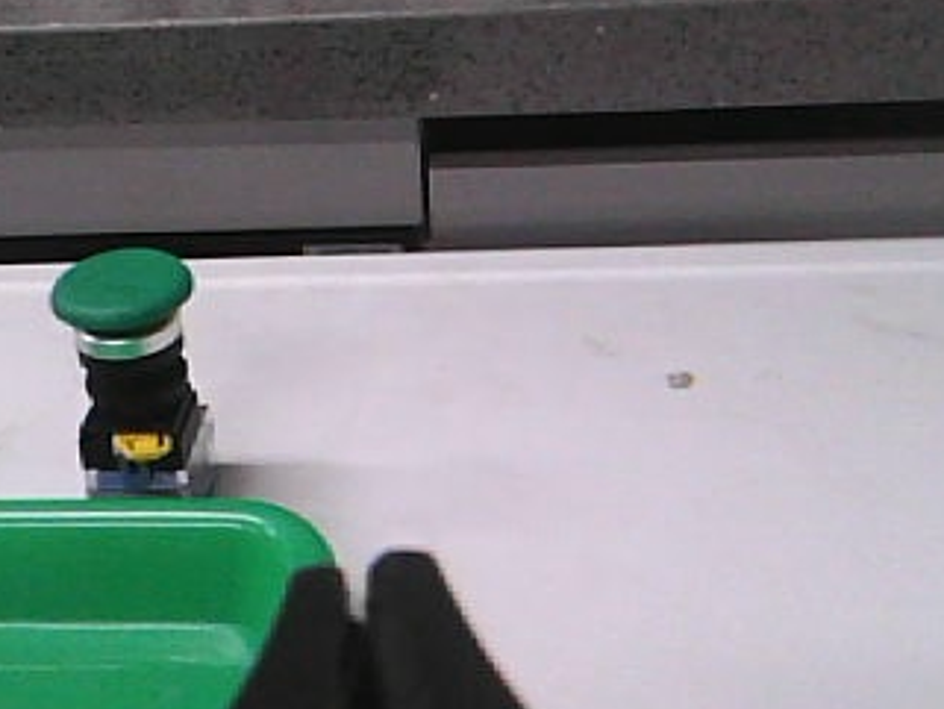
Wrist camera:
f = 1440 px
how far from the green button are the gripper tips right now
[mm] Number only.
276

